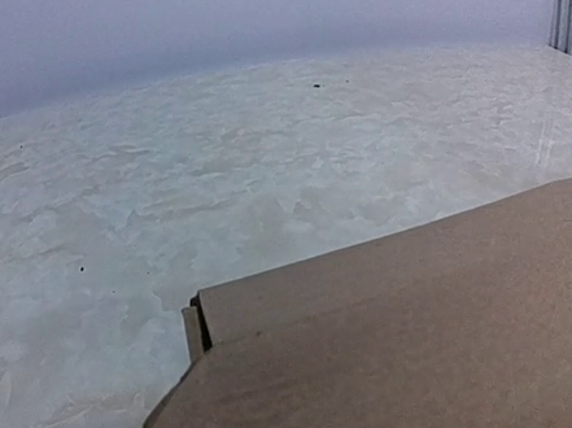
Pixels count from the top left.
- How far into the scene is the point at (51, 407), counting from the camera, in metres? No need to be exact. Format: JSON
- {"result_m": 0.17}
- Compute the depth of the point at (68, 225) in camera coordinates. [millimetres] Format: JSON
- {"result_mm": 289}
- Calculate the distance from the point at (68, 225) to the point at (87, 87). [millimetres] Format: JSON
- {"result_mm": 355}
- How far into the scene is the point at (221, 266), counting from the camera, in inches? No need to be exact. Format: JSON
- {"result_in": 10}
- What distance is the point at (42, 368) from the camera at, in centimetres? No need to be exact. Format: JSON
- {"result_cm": 19}
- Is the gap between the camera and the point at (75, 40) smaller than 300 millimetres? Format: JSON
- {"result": false}
